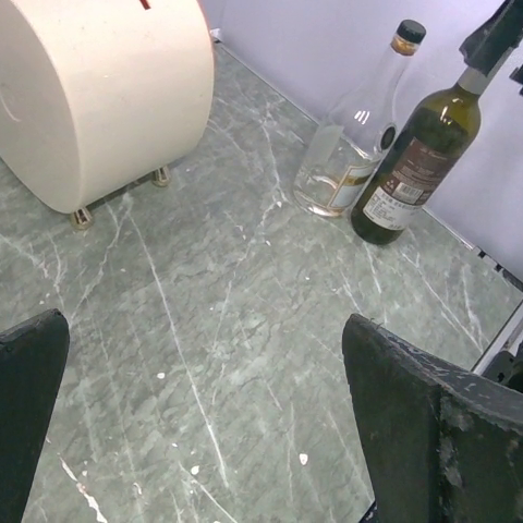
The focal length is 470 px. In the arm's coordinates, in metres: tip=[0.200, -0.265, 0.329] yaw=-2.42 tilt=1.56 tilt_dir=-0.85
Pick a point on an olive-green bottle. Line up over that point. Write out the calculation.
Olive-green bottle: at (437, 135)
Going straight down, the gripper lands at: (121, 515)
Gap right in the picture ≈ 0.267 m
Gap up in the picture ≈ 0.342 m
Picture right, in the arm's axes = (cos(yaw), sin(yaw)) = (cos(-2.42), sin(-2.42)) = (-0.751, -0.661)
Picture up, in the arm's axes = (-sin(yaw), cos(yaw)) = (0.661, -0.751)
Move = gap right * picture right + gap up * picture up = 0.267 * (-0.751, -0.661) + 0.342 * (0.661, -0.751) = (0.026, -0.433) m
Target = tip + move = (0.200, -0.265) + (0.026, -0.433) = (0.226, -0.698) m
Distance to move = sqrt(0.026^2 + (-0.433)^2) = 0.434 m
Already lined up (within 0.02 m)? 0.434 >= 0.02, so no
